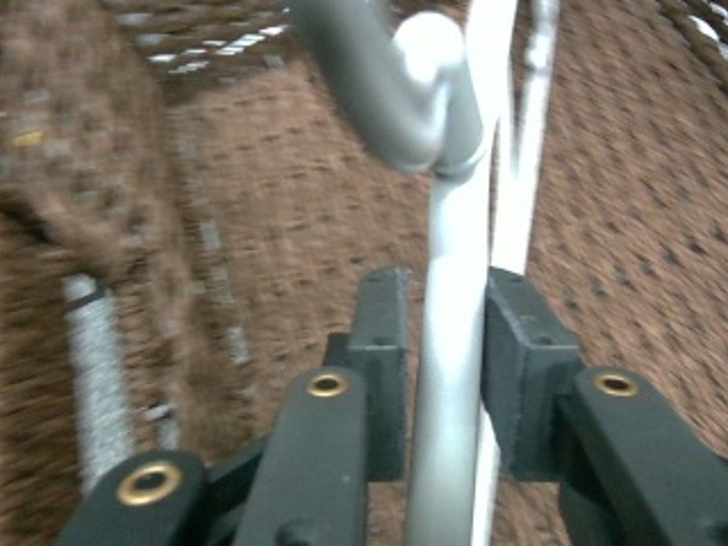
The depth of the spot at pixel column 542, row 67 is 22.9 cm.
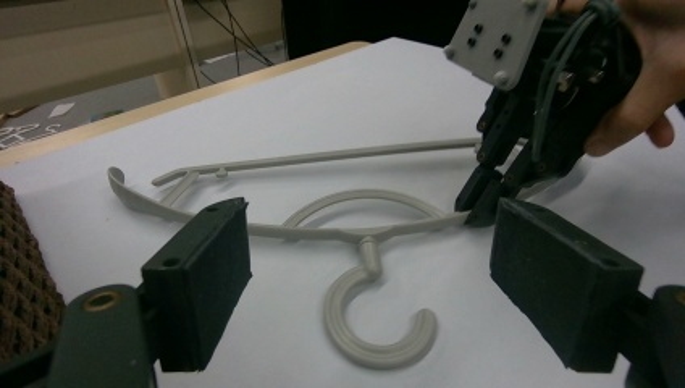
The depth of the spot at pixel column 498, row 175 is 25.2 cm.
